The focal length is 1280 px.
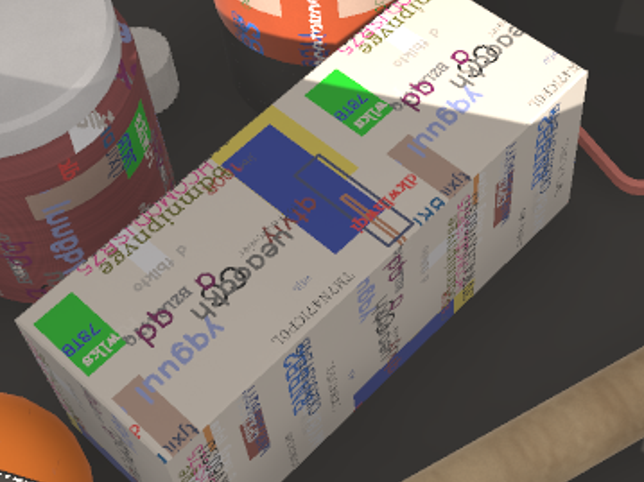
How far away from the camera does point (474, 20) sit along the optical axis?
16.67 inches

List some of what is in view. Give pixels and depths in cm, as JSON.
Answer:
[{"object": "box", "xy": [311, 255], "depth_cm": 37.8}, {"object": "phone", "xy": [616, 27], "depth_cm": 50.3}, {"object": "jar", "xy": [17, 113], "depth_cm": 38.2}]

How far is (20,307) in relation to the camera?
46.4cm

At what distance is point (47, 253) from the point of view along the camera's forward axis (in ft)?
1.410

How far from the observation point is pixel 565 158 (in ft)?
1.445

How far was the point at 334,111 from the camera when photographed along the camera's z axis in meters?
0.407
